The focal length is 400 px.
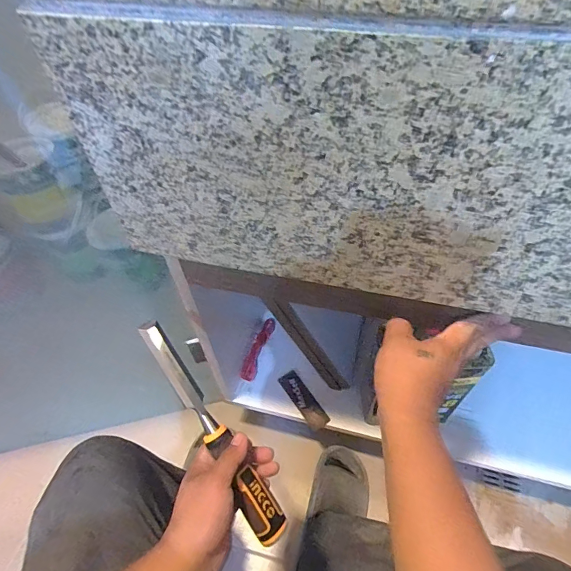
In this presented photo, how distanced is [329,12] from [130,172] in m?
0.217

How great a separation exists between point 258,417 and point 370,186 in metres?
0.826

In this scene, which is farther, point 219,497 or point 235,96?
point 219,497

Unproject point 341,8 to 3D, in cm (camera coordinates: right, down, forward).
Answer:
(3.0, -14.8, 21.3)

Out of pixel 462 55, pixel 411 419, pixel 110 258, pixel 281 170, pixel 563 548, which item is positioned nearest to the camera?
pixel 462 55

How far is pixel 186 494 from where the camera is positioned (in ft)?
1.253

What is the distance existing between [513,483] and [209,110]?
3.301ft

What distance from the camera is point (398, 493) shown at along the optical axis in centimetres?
32.0

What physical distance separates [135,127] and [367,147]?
18.0 cm

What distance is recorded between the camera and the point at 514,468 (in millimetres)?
763

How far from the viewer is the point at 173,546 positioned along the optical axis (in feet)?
1.149

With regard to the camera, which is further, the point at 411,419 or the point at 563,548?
the point at 563,548

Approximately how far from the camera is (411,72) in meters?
0.228

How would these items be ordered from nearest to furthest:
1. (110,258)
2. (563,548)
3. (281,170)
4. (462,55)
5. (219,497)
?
(462,55) → (281,170) → (219,497) → (563,548) → (110,258)

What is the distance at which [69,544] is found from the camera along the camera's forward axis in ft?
1.273

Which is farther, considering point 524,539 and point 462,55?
point 524,539

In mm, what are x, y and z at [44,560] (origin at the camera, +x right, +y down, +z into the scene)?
(-236, 269, 388)

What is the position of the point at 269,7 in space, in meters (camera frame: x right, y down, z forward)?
(-0.009, -0.155, 0.221)

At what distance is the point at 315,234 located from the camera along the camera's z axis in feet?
1.154

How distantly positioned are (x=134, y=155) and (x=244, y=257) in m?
0.136

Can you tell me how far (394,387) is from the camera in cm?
36.0

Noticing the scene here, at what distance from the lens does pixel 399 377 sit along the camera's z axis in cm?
36.0

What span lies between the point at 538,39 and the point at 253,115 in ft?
0.554
